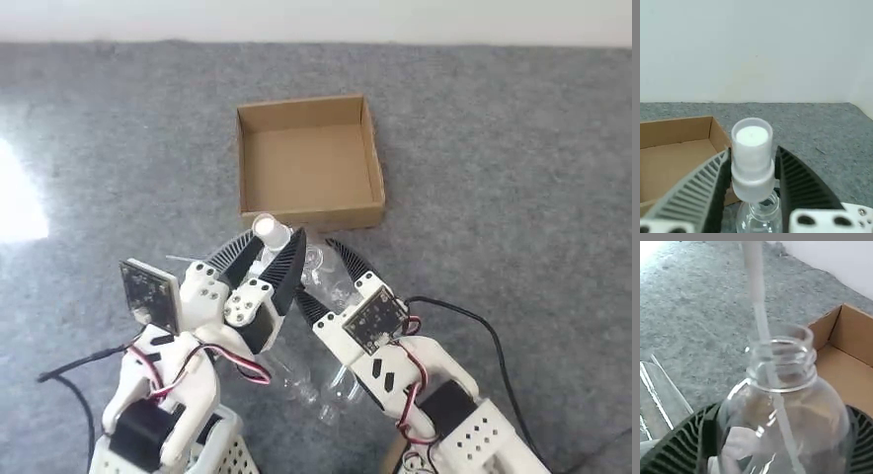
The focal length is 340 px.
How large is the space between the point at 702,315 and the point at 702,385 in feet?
0.371

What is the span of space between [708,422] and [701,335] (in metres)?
0.282

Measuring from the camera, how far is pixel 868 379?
0.385 metres

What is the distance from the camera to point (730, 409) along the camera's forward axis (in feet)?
0.364

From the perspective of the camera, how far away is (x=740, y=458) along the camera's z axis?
0.355 ft

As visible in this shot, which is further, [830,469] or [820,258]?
[820,258]

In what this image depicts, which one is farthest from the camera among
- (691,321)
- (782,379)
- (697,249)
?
(697,249)

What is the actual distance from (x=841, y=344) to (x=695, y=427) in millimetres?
330

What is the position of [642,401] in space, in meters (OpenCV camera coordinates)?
(-0.099, 0.039, 0.309)

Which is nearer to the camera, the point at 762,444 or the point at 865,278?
the point at 762,444

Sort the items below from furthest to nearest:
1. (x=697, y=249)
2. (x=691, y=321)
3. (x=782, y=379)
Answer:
1. (x=697, y=249)
2. (x=691, y=321)
3. (x=782, y=379)

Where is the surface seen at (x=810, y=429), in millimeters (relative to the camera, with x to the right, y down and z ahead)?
(16, 21, 100)

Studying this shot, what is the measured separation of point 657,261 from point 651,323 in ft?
0.468

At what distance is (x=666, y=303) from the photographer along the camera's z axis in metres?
0.423

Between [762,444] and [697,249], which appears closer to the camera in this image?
[762,444]

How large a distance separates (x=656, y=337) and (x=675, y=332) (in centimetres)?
2.1

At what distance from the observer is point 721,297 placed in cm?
45.0

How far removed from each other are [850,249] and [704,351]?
0.327 m

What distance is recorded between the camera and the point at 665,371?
340mm

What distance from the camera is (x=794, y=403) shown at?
100mm

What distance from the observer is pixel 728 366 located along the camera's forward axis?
0.361 meters

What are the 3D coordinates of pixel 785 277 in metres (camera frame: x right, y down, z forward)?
(0.049, -0.132, 0.562)

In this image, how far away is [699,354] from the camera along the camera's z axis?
367 millimetres
